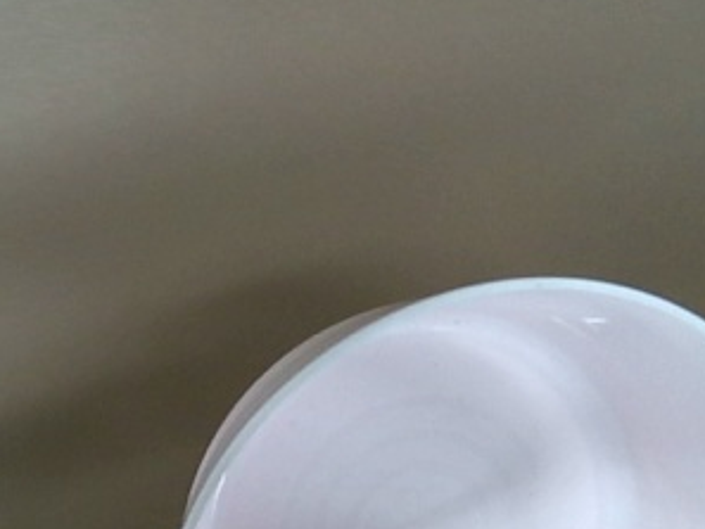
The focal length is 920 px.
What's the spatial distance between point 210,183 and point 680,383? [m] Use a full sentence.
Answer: The segment joining point 210,183 and point 680,383 has a length of 0.141 metres.
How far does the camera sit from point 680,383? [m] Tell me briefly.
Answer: The camera is separated from point 680,383 by 0.185 metres.
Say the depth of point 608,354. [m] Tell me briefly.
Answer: Point 608,354 has a depth from the camera of 0.187 metres.
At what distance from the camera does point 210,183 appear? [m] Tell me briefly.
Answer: The image puts point 210,183 at a depth of 0.268 metres.
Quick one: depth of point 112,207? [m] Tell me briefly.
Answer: The range from the camera to point 112,207 is 0.260 metres.
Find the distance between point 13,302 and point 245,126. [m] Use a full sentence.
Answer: The direct distance between point 13,302 and point 245,126 works out to 0.085 metres.
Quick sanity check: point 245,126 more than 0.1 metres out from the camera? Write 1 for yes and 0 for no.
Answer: 1
